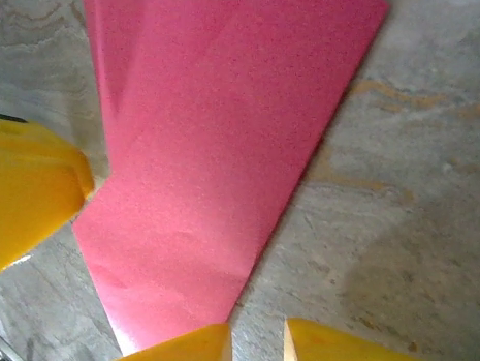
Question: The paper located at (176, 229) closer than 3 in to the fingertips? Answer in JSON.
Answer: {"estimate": true}

